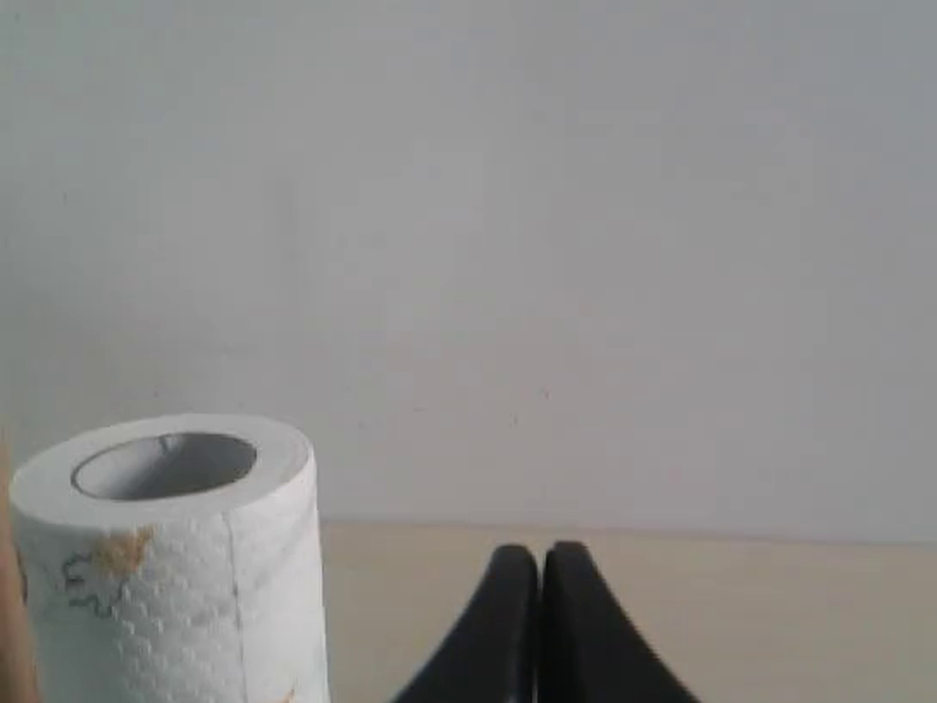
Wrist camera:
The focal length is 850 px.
How deep is the paper towel roll at x=166, y=533 relative to the fingertips, in the gripper's pointing direction? Measure in cm. Format: JSON
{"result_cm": 8.7}
Could you work out how far sideways the hand needs to shift to line up with the paper towel roll at x=166, y=533? Measure in cm. Format: JSON Positive means left.
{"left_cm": 9.4}
